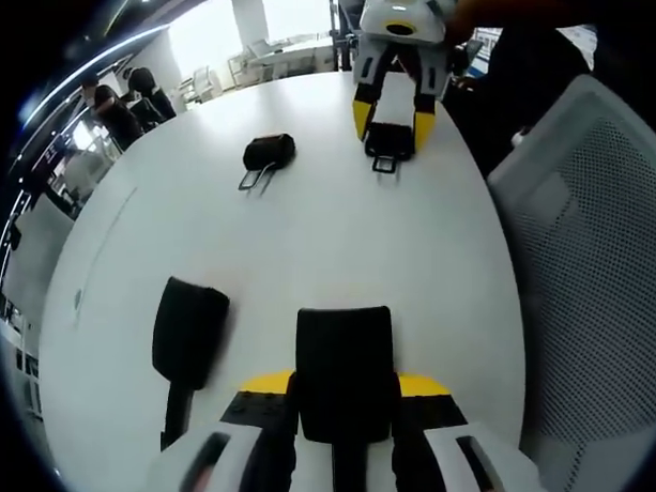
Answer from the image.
Pixel (277, 310) and pixel (206, 226): how much farther off is the second one in inches? Roughly is fine. Don't use digits.
=> Two inches
Pixel (519, 384) and pixel (259, 202): how much farther off is the second one in inches? Roughly is fine. Don't use digits.
=> Four inches
I want the one farther from the camera, pixel (270, 267) or pixel (441, 373).
=> Pixel (270, 267)
In this picture, how far from the camera is pixel (228, 301) in inches? Roughly is fine. Don't use digits.
=> Six inches
In three-dimensional space, how far apart are pixel (206, 226) and pixel (270, 267) in inches? Roughly is fine. Don't use digits.
=> Four inches
Between pixel (228, 301) and pixel (259, 202), how far is it in inches? Roughly is fine. Don't use digits.
=> Four inches
Not the pixel distance, the real one: how far is pixel (441, 373) from pixel (277, 310) in inches? Roughly is fine. Don't use digits.
=> Four inches
